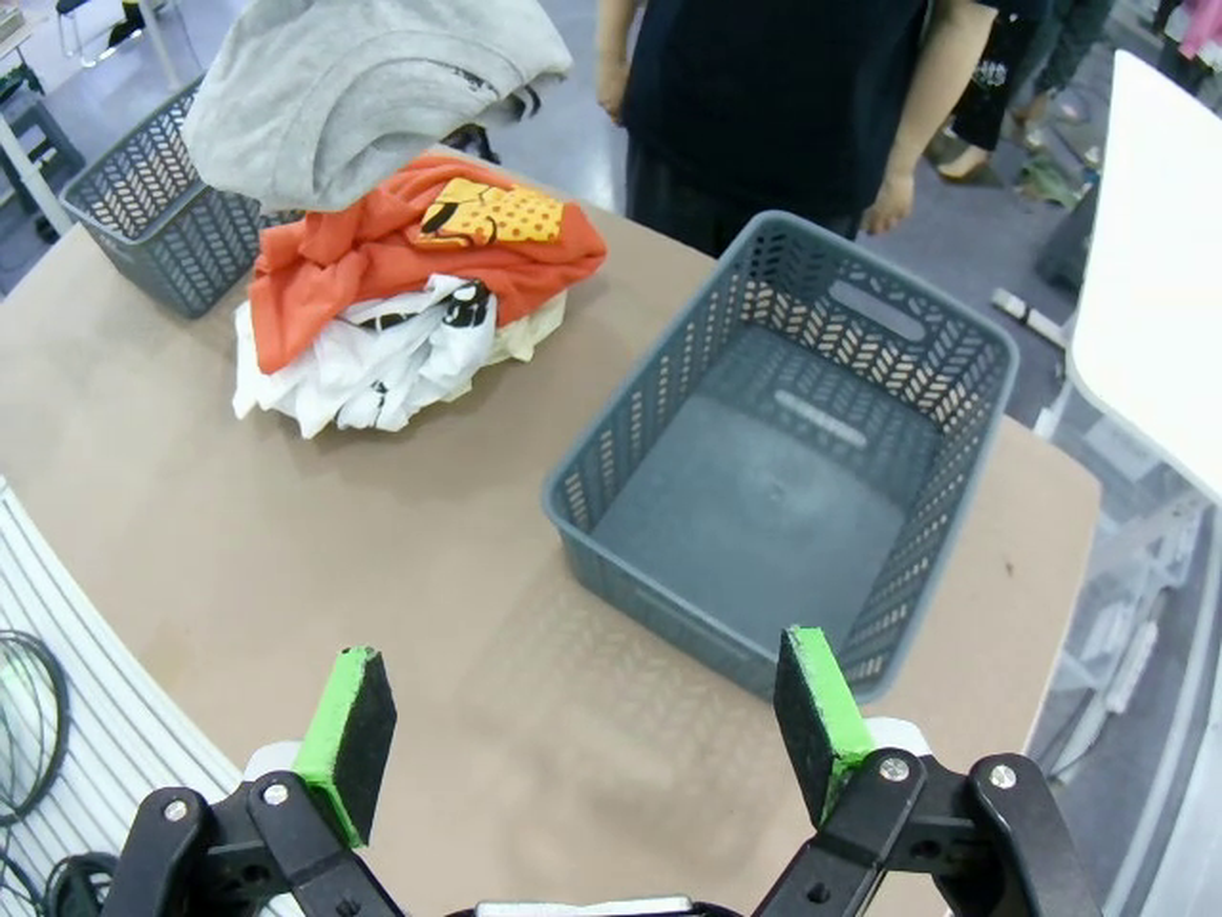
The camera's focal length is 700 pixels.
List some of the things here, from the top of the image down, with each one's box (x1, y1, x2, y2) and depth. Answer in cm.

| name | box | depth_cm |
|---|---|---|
| white table | [1037, 52, 1222, 766] | 62.9 |
| gray plastic basket | [61, 82, 260, 317] | 53.5 |
| orange shirt | [250, 155, 605, 374] | 48.1 |
| gray plastic basket | [544, 214, 1018, 701] | 54.4 |
| white table | [0, 476, 241, 879] | 54.8 |

